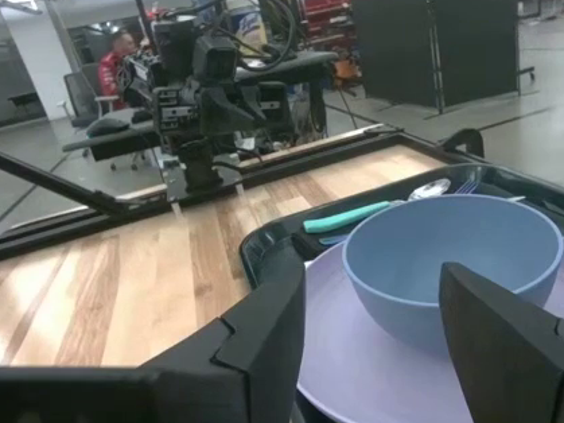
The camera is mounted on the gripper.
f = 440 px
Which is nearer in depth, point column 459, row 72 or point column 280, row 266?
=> point column 280, row 266
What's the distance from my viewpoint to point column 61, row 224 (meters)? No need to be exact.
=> about 0.7 m
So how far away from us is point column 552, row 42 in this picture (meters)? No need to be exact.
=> about 4.8 m
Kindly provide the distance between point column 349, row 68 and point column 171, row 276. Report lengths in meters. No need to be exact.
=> about 4.5 m
